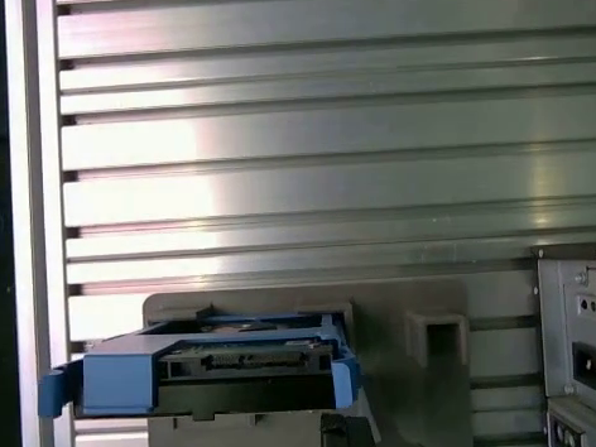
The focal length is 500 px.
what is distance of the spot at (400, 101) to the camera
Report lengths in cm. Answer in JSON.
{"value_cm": 34.6}

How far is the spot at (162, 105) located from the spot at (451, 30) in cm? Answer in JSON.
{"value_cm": 20.8}

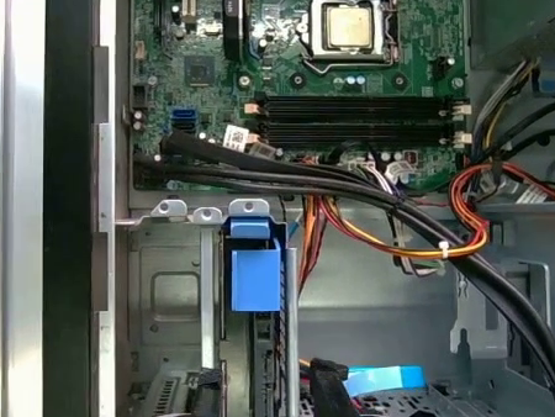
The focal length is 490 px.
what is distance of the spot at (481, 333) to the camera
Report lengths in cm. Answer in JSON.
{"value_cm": 32.2}

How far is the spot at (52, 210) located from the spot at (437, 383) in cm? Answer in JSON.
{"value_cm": 31.3}

